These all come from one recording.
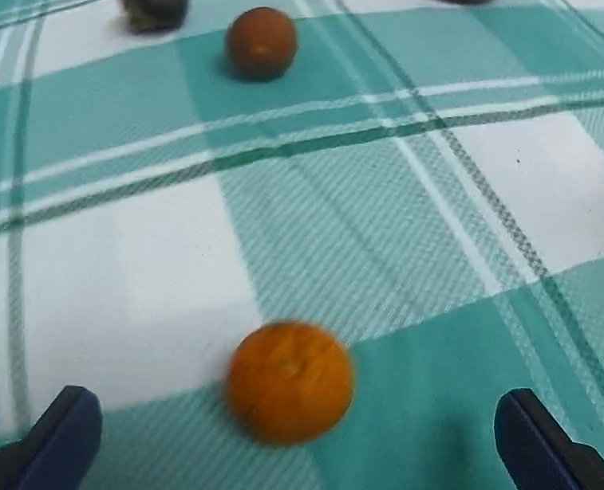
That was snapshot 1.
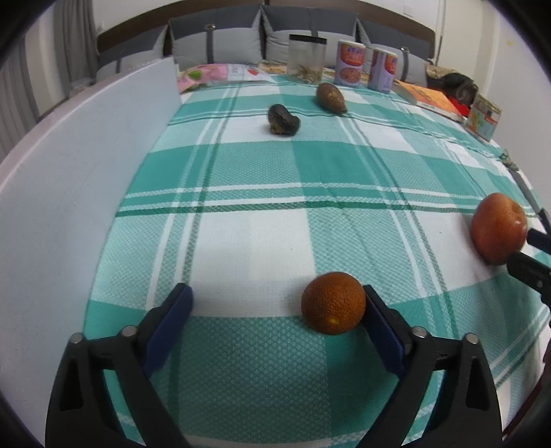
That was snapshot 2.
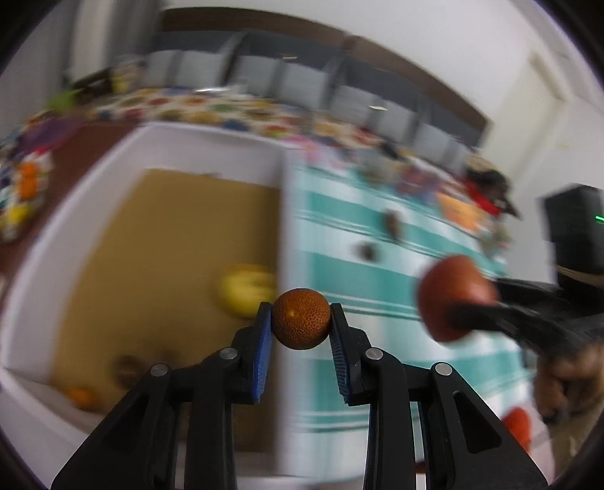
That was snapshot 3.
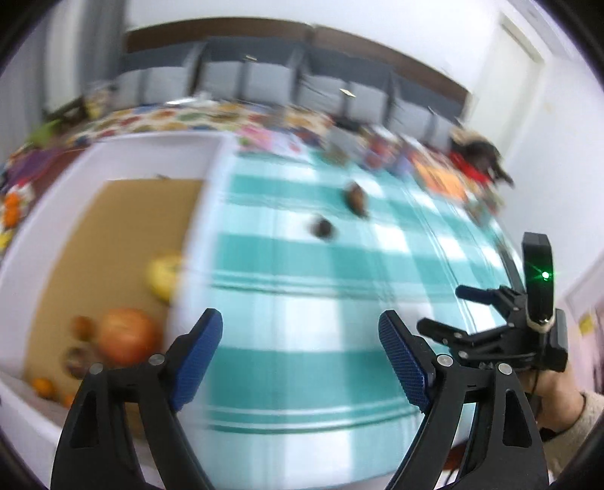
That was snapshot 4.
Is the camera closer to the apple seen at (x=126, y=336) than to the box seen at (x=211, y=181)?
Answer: Yes.
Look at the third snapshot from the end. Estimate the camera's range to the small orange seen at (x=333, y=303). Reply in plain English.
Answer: Measured from the camera, the small orange seen at (x=333, y=303) is 8.8 centimeters away.
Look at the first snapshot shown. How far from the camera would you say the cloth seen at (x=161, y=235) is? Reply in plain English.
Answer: Along the camera's viewing axis, the cloth seen at (x=161, y=235) is 16.2 centimeters out.
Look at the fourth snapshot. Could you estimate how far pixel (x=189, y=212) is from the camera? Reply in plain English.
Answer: The estimated depth of pixel (x=189, y=212) from the camera is 35.3 centimeters.
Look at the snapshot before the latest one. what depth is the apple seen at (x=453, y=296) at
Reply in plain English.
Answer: The estimated depth of the apple seen at (x=453, y=296) from the camera is 11.8 centimeters.
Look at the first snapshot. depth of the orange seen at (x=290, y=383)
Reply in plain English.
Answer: The camera sees the orange seen at (x=290, y=383) at a depth of 11.2 centimeters.
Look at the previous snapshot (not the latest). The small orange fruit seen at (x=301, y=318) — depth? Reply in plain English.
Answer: The small orange fruit seen at (x=301, y=318) appears at a camera distance of 10.9 centimeters.
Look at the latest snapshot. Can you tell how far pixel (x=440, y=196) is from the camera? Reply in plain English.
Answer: Pixel (x=440, y=196) sits 60.7 centimeters from the camera.
